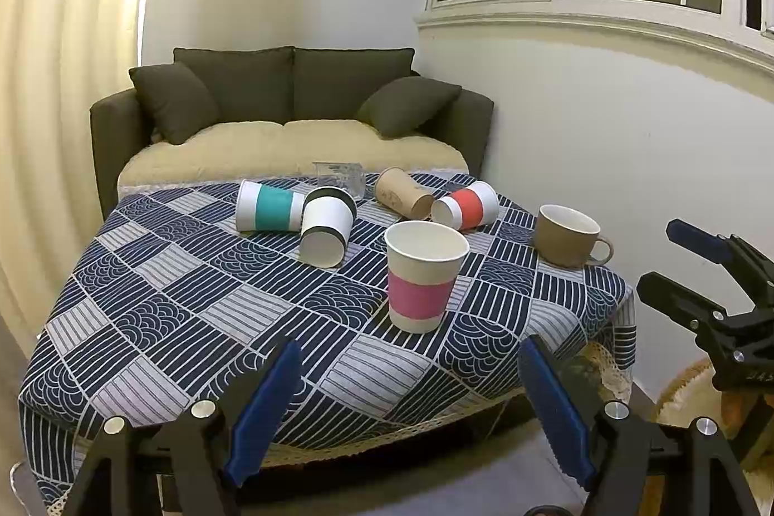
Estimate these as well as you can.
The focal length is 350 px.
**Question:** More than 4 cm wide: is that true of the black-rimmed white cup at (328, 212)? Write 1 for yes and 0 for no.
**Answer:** 1

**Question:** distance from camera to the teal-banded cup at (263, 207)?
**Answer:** 42.8 cm.

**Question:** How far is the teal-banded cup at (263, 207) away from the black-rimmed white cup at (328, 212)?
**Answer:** 9.9 cm.

